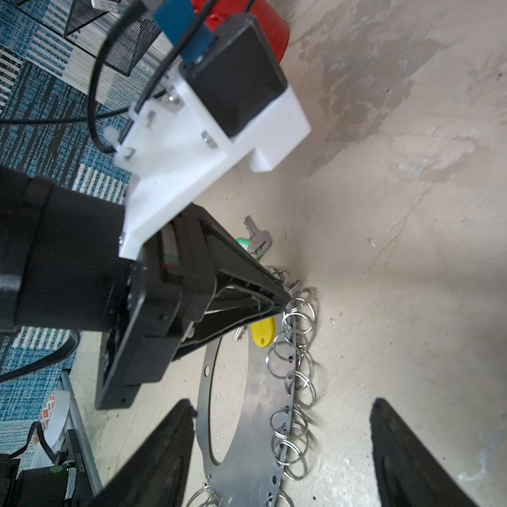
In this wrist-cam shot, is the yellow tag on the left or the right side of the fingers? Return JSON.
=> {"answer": "left"}
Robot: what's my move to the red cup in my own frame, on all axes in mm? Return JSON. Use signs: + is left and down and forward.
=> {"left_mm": 2, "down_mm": -149, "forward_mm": 317}
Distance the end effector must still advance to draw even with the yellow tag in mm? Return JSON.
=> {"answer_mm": 109}
